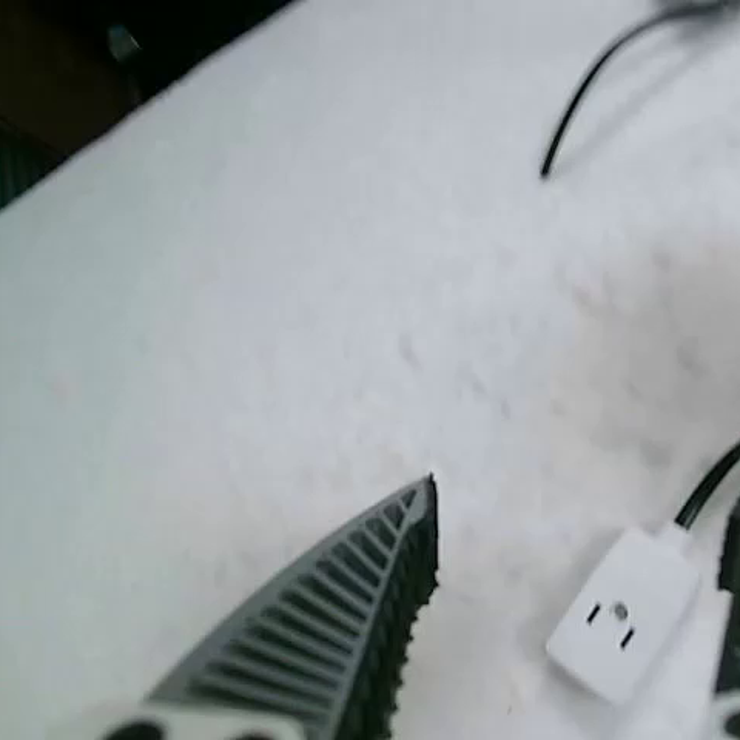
What does the white socket near (629, 612) measure lengthwise? Measure in cm. A rough figure will do. Answer in JSON.
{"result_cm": 5}

